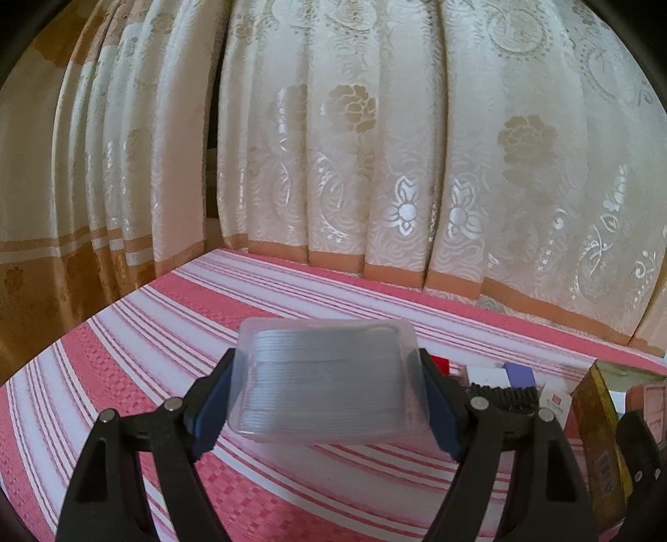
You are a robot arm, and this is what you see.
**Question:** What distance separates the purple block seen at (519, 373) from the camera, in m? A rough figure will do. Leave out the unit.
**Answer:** 0.19

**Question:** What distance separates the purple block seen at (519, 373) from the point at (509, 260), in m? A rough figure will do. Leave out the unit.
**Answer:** 0.19

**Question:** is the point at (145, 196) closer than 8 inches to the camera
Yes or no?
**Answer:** no

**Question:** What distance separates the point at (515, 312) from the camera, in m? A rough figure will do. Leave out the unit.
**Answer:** 0.33

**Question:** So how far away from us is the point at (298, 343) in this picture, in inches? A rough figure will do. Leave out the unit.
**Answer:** 4

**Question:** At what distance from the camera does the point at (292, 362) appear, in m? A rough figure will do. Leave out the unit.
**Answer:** 0.10

